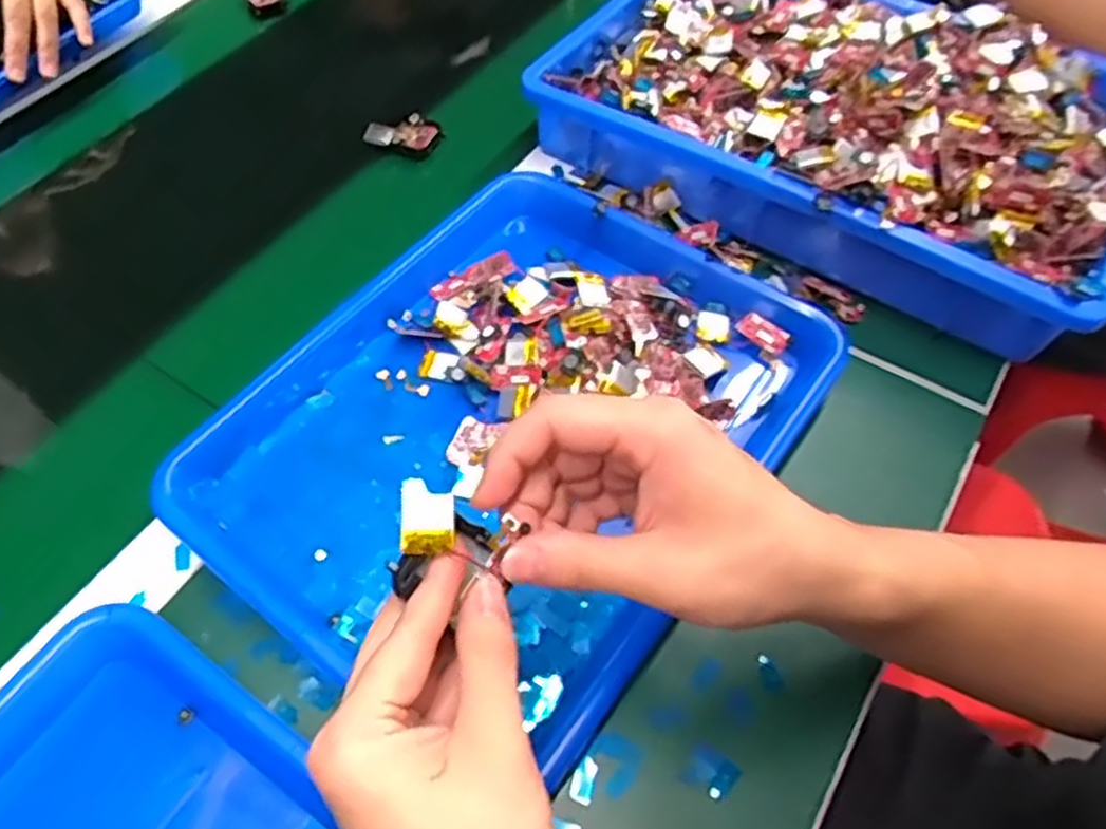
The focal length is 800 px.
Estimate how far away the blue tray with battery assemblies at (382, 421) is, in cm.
43.8
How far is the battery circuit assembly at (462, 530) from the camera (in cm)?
28.6
